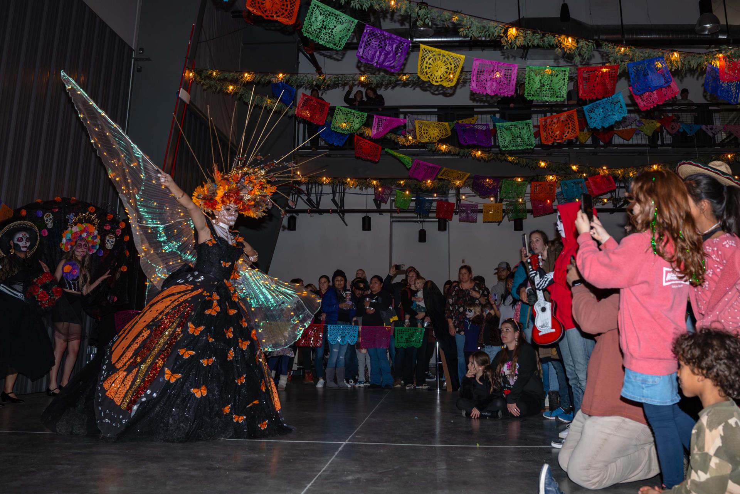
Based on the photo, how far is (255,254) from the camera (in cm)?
414

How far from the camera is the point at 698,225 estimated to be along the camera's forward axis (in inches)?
92.2

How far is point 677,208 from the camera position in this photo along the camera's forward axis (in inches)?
83.7

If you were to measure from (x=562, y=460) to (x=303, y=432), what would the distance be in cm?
172

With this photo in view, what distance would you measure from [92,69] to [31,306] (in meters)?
3.19

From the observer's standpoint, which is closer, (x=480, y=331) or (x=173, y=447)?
(x=173, y=447)

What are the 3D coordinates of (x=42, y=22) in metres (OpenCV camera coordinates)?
(-3.46, -2.38, 5.85)

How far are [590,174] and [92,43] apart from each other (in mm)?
8360

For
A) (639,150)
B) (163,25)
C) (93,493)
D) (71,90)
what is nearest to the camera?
(93,493)

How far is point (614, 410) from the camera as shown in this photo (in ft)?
8.28

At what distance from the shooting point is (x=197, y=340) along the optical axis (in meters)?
3.40

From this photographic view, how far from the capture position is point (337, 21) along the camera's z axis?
18.6 feet

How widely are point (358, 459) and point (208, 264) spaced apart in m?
1.62

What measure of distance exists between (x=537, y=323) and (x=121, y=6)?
22.2ft

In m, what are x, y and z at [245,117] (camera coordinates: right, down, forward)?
(-2.37, -2.46, 10.50)

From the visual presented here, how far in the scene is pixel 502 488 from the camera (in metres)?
2.43

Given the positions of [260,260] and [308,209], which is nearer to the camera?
[260,260]

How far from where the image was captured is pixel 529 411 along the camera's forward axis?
468cm

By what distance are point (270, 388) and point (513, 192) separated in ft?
27.1

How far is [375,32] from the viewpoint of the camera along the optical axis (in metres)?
5.92

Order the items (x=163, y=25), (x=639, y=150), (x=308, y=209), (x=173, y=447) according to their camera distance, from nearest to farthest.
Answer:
(x=173, y=447), (x=163, y=25), (x=639, y=150), (x=308, y=209)

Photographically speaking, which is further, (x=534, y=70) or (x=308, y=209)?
(x=308, y=209)

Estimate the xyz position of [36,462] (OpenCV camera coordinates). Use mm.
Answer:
(-1625, 1050, 2697)
